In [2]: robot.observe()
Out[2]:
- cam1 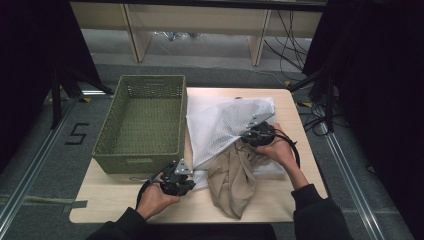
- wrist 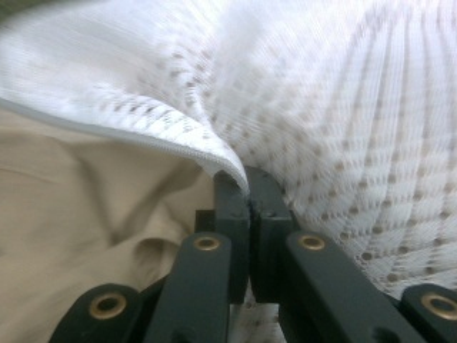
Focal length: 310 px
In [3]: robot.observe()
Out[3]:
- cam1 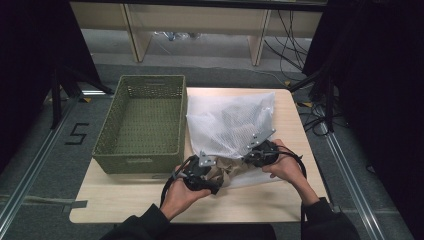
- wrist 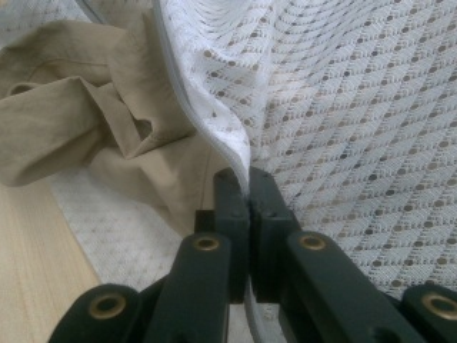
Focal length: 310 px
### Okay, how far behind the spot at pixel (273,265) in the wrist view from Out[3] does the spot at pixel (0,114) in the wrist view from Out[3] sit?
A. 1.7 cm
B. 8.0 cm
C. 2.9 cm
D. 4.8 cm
D

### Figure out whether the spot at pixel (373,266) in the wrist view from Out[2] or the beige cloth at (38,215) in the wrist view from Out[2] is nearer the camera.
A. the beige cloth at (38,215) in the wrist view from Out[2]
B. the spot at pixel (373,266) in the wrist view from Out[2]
B

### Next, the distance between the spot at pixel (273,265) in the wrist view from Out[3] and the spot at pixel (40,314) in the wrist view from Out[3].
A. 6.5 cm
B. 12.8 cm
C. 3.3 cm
B

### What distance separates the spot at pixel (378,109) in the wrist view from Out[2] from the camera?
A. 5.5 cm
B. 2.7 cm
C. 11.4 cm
C

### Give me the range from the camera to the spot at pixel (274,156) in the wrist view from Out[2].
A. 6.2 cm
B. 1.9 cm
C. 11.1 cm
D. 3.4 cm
C

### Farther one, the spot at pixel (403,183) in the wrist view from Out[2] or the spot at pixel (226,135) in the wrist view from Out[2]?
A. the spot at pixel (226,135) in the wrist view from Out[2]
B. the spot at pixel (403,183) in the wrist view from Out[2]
A

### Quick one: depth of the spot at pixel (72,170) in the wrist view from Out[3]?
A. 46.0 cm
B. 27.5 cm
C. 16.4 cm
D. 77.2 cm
C

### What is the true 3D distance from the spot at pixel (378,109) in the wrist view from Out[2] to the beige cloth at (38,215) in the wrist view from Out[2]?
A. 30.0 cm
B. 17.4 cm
B

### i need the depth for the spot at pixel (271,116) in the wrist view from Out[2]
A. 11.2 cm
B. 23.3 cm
A

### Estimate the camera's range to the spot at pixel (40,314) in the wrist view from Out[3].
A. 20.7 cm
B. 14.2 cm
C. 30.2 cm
B

